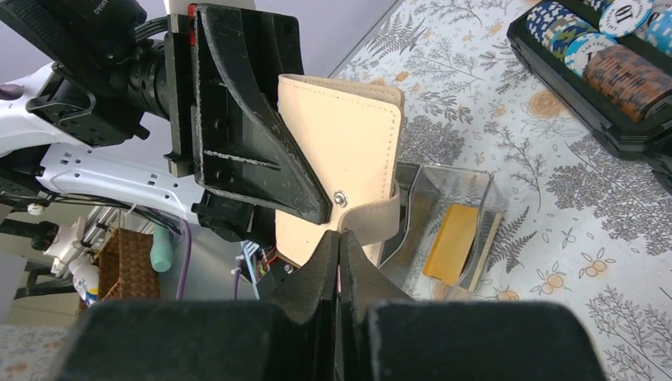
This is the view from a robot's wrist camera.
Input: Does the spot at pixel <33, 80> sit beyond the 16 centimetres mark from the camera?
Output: Yes.
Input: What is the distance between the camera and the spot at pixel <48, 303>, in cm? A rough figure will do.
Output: 203 centimetres.
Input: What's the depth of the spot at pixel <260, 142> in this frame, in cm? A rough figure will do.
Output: 20 centimetres.
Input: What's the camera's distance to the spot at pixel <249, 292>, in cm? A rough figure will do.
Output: 58 centimetres.
